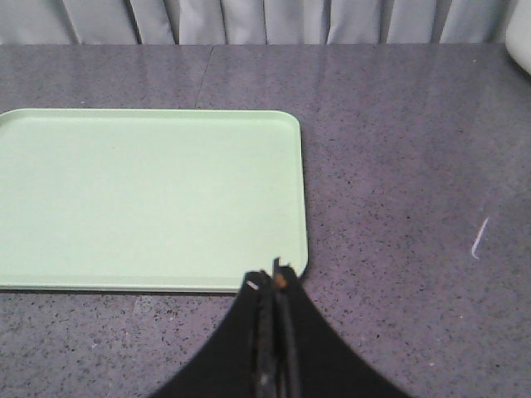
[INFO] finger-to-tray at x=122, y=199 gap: 32.5 cm
